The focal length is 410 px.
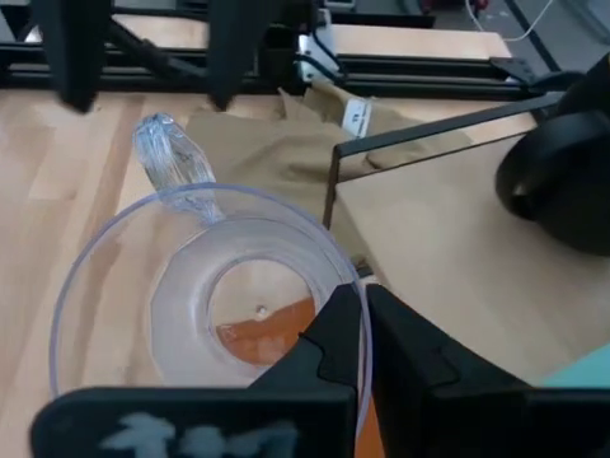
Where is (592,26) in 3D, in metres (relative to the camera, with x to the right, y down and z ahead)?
(1.726, -1.216, 2.377)

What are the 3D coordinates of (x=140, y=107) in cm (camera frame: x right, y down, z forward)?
(-21.0, -15.5, 53.0)

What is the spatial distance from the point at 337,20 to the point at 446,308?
0.600 m

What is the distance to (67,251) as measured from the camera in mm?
407

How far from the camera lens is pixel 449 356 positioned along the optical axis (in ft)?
0.213

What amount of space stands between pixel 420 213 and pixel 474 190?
49 millimetres

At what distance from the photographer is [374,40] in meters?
0.641

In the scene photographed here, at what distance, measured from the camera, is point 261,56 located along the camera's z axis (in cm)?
52.6

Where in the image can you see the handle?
(169, 155)

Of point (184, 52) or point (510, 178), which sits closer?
point (510, 178)

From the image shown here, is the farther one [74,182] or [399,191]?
[74,182]

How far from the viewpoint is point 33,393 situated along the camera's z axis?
33.3cm

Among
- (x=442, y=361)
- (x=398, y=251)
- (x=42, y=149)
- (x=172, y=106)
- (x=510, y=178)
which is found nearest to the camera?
(x=442, y=361)

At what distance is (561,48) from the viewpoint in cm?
223.2

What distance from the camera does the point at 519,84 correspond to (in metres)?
0.575

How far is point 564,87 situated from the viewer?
57.4 cm

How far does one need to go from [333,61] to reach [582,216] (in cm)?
41.5

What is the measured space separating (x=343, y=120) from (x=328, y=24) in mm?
223
